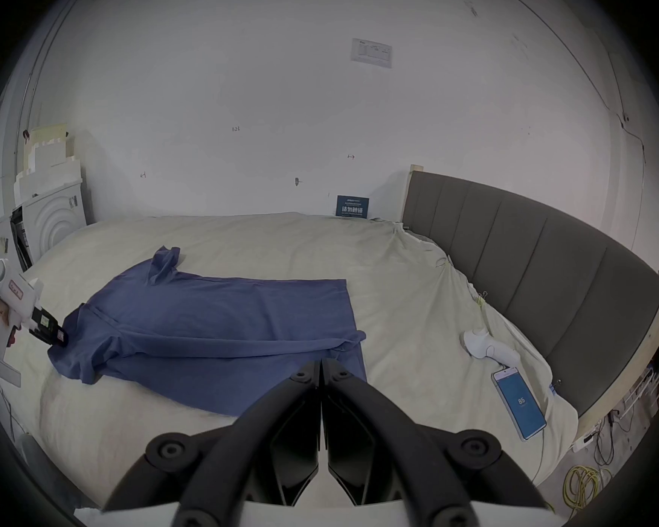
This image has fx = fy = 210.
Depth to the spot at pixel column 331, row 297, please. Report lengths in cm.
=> Estimated at 46.4cm.
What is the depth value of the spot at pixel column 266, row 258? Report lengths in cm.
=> 60.5cm.
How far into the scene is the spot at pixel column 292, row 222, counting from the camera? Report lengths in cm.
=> About 94.9cm from the camera.
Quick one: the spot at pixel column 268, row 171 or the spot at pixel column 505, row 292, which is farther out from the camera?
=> My answer is the spot at pixel column 268, row 171.
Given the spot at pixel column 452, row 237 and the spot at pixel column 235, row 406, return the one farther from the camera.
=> It's the spot at pixel column 452, row 237.
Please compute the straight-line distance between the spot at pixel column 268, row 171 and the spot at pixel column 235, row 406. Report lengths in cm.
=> Somewhere around 106.0cm.
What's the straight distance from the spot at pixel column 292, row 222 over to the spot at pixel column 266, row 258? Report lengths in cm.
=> Close to 38.3cm.
